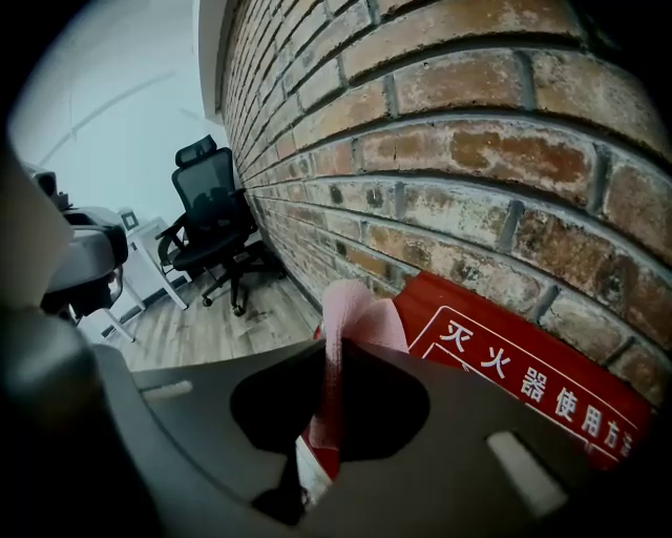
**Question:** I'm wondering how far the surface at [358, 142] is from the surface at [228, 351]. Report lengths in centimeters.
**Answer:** Roughly 102.4 cm in a straight line.

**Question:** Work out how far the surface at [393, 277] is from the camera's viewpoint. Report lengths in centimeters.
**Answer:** It's 24.7 cm away.

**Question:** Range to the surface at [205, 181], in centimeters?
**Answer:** Somewhere near 91.7 cm.

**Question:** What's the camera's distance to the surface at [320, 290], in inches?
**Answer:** The surface at [320, 290] sits about 25.1 in away.

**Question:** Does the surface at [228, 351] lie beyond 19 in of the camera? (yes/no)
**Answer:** Yes

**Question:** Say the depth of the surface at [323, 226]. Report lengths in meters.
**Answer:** Approximately 0.355 m.

